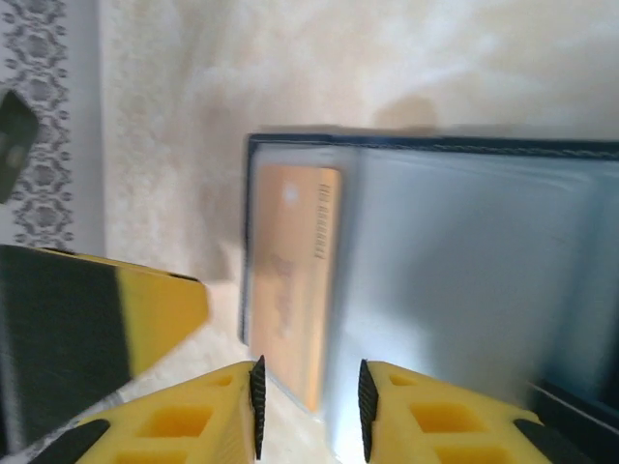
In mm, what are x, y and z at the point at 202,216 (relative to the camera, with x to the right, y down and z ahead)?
(-68, -13, 243)

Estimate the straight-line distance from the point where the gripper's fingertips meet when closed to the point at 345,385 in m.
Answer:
0.04

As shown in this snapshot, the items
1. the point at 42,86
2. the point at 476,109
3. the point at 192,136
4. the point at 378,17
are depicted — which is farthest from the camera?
the point at 42,86

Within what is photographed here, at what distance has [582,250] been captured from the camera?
7.6 centimetres

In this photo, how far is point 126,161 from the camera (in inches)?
16.25

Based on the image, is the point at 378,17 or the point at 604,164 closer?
the point at 604,164

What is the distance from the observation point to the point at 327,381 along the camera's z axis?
0.470ft

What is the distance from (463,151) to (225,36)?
0.16m

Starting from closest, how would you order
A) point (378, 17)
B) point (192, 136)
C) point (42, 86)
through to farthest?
1. point (378, 17)
2. point (192, 136)
3. point (42, 86)

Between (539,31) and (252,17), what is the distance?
0.459 ft

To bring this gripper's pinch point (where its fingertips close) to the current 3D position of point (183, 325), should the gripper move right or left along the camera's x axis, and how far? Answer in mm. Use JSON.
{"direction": "left", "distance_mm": 46}

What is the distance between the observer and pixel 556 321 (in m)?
0.08

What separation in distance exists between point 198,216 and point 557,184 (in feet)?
0.69

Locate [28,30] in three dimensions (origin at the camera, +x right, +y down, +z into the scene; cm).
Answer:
(-39.1, -28.6, 52.4)

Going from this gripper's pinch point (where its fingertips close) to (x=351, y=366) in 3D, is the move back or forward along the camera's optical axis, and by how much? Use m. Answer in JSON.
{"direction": "forward", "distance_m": 0.033}

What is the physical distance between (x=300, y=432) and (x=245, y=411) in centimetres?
10.2

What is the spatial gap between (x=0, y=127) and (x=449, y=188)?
0.516 feet

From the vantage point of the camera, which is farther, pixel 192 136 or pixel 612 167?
pixel 192 136

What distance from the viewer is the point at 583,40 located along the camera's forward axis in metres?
0.08

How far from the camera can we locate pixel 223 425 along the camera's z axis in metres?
0.06

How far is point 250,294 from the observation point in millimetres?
183

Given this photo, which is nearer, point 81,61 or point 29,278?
point 29,278

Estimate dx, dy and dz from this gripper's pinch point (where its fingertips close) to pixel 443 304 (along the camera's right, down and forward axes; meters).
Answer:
(0.034, -0.018, 0.004)

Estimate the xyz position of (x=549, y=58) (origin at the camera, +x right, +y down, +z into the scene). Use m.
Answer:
(0.052, -0.039, 0.082)

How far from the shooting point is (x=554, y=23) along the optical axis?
0.265 ft

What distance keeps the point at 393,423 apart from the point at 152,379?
0.36m

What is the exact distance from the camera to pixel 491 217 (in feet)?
0.30
